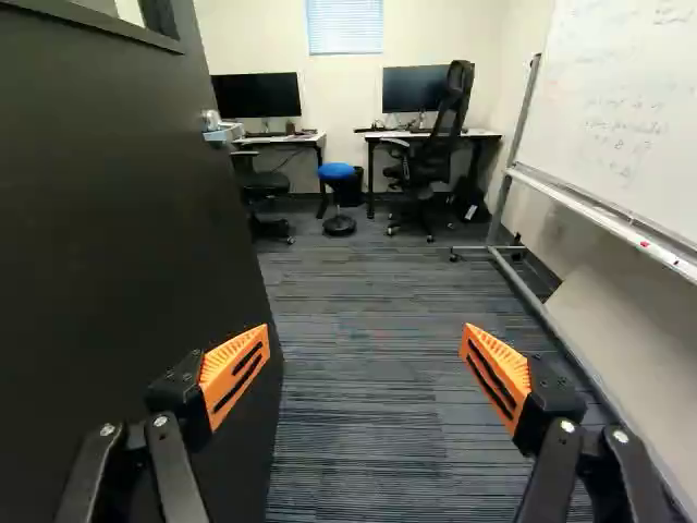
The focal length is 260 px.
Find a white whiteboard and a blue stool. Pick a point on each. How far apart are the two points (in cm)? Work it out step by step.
White whiteboard: at (611, 128), depth ≈ 93.4 cm
Blue stool: at (340, 174), depth ≈ 211.2 cm
Difference in the image plane ≈ 111.8 cm
Depth difference = 211.2 − 93.4 = 117.8 cm
Total distance = √(difference in the image plane² + depth difference²) = √(111.8² + 117.8²) = 162.4 cm
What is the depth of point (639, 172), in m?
0.833
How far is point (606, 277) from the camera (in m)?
1.114
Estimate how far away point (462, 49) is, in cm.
246.6
